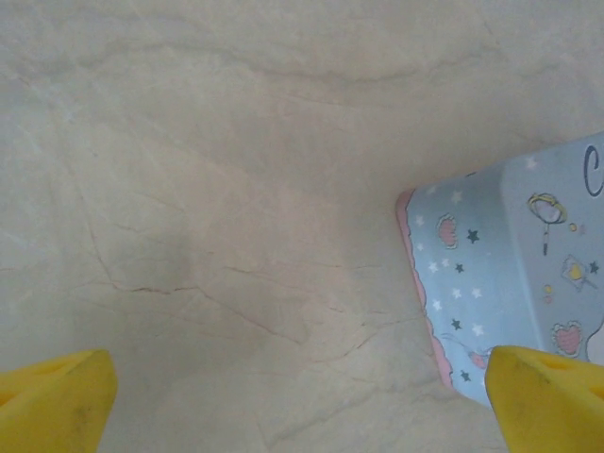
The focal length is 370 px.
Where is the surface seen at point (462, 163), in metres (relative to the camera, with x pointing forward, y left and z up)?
(0.237, -0.107, 0.041)

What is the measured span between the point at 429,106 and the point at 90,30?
189mm

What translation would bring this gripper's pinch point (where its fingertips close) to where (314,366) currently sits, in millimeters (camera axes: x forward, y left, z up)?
(99, -9, -37)

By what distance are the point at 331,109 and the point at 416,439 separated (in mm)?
193

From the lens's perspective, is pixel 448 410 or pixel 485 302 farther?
pixel 448 410

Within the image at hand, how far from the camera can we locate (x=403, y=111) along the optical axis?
8.82 inches

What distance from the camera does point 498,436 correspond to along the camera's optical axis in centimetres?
23.1

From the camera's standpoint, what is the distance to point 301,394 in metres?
0.188

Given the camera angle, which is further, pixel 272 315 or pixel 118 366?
pixel 272 315

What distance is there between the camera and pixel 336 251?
20.1 centimetres

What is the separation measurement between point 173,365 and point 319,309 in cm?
7.6

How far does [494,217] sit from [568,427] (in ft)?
0.319

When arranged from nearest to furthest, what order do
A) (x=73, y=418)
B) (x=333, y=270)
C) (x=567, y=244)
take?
(x=73, y=418) < (x=567, y=244) < (x=333, y=270)

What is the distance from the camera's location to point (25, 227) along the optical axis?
0.152 metres

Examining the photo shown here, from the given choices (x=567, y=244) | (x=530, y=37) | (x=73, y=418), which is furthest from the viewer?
(x=530, y=37)

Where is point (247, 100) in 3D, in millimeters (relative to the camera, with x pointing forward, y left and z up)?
(190, 25, 65)

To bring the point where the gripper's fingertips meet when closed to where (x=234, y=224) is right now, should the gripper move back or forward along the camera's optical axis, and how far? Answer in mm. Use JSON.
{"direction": "forward", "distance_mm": 90}

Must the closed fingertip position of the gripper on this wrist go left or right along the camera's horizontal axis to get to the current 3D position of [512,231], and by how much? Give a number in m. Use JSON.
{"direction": "right", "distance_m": 0.084}

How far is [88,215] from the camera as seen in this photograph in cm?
16.1

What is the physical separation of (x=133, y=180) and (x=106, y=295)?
5.3cm

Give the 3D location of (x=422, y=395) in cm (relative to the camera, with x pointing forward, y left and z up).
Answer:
(21.4, -7.3, -9.8)

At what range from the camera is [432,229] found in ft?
0.621

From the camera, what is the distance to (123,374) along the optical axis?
16.1 cm

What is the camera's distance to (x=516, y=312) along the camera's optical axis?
0.496 feet

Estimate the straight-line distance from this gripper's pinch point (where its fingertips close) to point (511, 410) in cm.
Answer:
5.0

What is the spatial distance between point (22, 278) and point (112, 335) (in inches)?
1.69
